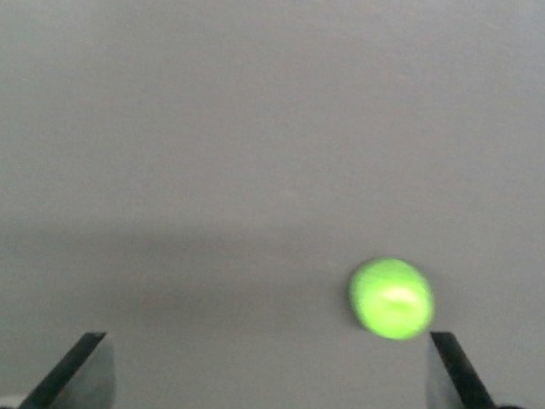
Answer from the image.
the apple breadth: 3 inches.
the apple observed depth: 20 inches.
